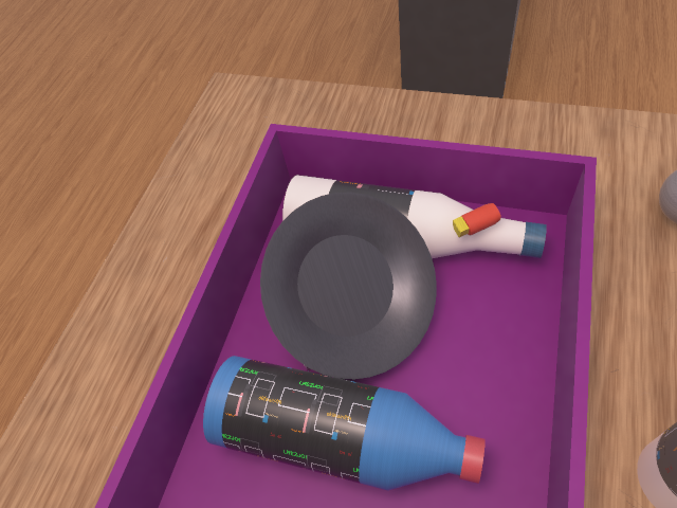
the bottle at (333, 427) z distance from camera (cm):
38.0
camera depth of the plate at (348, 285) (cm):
46.2
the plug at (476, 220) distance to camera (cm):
46.2
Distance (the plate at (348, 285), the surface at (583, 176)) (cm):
22.0
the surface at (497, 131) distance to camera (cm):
60.5
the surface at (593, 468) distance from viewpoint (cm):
41.0
